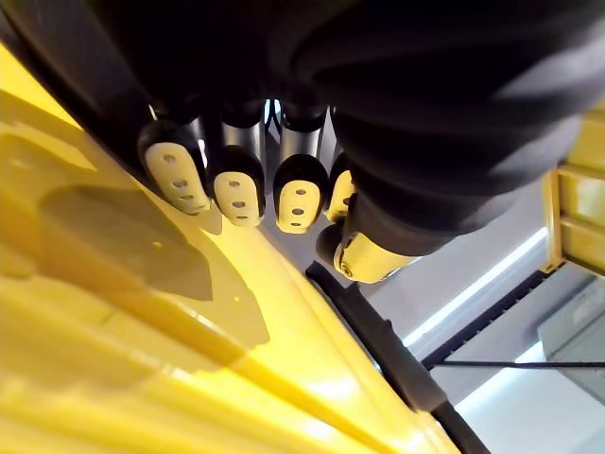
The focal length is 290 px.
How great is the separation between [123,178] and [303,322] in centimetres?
11.7

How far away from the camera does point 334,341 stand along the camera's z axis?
202mm

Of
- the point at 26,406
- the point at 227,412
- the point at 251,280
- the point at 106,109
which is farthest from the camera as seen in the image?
the point at 251,280

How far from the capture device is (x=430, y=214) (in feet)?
0.235

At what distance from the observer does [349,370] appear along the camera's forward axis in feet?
0.567

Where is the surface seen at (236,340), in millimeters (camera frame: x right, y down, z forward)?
(-22, 31, 86)

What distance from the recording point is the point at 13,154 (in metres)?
0.063

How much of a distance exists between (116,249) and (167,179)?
2.22 inches

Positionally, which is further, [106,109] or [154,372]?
[106,109]

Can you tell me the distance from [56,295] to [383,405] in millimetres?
205

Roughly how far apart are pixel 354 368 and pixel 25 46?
0.712 ft

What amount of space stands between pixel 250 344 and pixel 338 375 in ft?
0.255

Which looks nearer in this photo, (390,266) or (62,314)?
(62,314)

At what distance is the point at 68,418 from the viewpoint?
49 mm

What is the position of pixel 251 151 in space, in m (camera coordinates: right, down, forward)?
(-0.025, -0.036, 0.123)

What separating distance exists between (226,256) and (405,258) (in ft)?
0.265

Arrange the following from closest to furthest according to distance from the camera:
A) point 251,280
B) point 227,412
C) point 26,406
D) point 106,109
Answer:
point 26,406
point 227,412
point 106,109
point 251,280

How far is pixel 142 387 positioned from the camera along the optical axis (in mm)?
58

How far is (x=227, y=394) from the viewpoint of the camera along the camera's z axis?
0.245 ft

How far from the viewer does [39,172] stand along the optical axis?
0.067 m

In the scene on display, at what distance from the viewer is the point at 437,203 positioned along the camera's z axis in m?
0.067

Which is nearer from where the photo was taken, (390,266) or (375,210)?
(375,210)

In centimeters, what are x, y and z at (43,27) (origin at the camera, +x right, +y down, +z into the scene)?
(-7.8, -6.1, 8.2)
